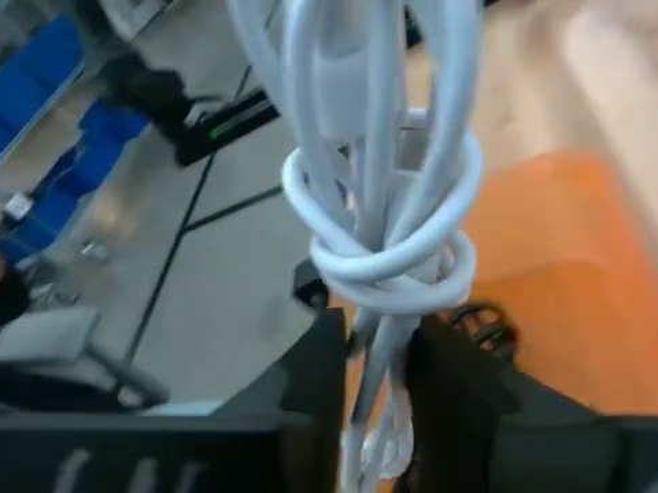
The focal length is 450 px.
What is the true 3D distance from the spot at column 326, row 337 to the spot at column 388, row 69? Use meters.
My estimate is 0.049m.

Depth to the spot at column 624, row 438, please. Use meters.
Close to 0.036m.

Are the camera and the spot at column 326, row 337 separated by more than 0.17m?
No

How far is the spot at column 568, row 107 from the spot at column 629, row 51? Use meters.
Looks like 0.053m.

